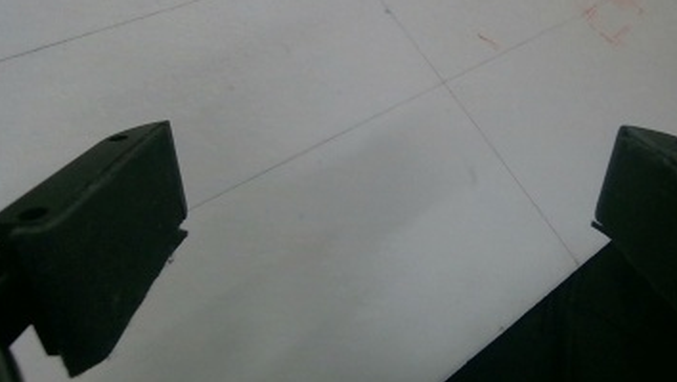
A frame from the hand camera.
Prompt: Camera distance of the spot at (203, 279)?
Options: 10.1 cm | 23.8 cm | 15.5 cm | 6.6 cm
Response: 15.5 cm

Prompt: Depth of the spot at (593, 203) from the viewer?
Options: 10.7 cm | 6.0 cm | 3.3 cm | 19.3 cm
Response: 19.3 cm

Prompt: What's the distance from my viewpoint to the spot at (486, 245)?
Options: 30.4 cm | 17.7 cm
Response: 17.7 cm

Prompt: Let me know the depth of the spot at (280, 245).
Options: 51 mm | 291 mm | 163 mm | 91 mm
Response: 163 mm

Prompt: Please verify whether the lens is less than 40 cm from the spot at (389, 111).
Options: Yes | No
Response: Yes

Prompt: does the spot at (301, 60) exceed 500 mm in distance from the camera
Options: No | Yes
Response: No

